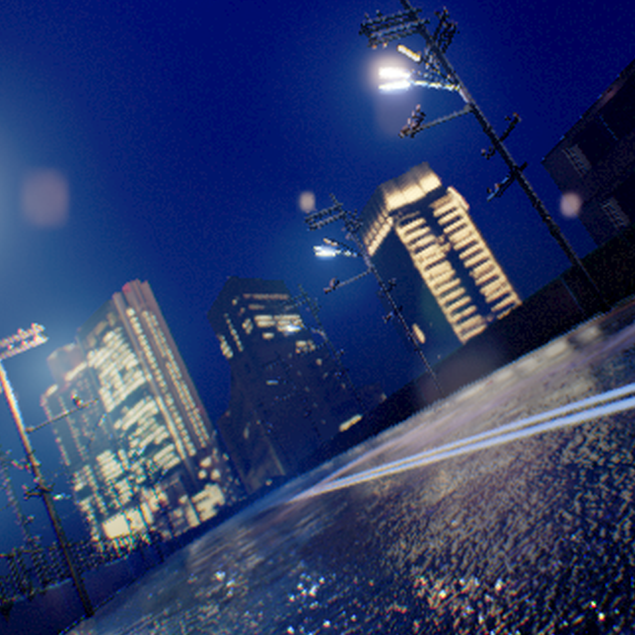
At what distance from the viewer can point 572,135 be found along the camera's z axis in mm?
26339

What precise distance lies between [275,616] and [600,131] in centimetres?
2737

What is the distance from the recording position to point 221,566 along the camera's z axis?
347 inches

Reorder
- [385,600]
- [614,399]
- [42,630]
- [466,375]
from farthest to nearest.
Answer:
[466,375] → [42,630] → [614,399] → [385,600]

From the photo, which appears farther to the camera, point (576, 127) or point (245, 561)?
point (576, 127)

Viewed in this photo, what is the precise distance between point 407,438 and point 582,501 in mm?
10395

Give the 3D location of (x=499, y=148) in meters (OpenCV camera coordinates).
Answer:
(4.60, -4.21, 14.77)

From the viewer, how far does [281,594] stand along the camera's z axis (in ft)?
12.7

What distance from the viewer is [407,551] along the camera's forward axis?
2.89m

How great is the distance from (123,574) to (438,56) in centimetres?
3023

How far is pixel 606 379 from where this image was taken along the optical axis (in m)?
4.05

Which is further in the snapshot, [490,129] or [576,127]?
[576,127]

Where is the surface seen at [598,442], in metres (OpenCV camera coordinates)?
(1.16, 0.50, 2.55)

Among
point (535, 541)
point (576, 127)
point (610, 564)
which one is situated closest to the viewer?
point (610, 564)

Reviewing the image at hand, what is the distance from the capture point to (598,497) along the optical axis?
191 cm

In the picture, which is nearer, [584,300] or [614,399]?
[614,399]

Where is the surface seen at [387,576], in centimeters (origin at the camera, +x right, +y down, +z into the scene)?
(31, 98, 267)

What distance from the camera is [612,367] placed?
4.42 metres

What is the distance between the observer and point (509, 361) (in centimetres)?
1981

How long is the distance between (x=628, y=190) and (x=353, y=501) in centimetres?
2458

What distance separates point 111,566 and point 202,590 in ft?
93.3

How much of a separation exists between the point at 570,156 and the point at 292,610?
2833 cm

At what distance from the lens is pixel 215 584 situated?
6921 millimetres
